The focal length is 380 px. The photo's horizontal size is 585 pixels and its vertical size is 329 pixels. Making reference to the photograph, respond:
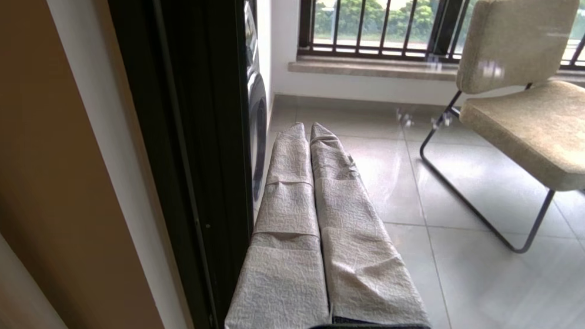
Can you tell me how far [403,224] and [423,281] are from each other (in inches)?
10.45

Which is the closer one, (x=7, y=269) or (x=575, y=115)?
(x=7, y=269)

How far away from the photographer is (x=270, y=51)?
198.5cm

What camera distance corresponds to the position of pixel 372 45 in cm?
208.8

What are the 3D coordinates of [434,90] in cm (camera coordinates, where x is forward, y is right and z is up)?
(210.7, 75.8, 39.8)

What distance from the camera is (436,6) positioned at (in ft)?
6.354

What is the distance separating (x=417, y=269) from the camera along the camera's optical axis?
1.422 m

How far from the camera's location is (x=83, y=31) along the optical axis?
12.74 inches

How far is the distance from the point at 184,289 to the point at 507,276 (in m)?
1.242

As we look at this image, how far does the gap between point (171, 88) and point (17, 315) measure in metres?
0.351

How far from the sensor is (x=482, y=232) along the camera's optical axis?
1573 millimetres

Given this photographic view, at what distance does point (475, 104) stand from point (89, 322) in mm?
1532

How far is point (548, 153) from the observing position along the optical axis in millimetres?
1309

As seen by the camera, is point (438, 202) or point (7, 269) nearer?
point (7, 269)

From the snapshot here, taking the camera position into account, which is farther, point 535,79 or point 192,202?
point 535,79

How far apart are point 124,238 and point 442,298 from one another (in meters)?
1.211

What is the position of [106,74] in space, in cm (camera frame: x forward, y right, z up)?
(36.4, -18.1, 8.7)

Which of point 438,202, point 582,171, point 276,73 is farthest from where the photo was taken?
point 276,73

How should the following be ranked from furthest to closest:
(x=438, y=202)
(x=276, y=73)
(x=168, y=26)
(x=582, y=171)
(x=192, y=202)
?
(x=276, y=73), (x=438, y=202), (x=582, y=171), (x=192, y=202), (x=168, y=26)

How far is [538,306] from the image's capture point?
4.396 ft

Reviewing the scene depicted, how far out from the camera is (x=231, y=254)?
0.689m

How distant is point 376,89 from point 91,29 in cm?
191.1

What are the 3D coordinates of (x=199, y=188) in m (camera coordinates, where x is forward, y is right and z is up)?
(0.570, -0.141, -0.037)
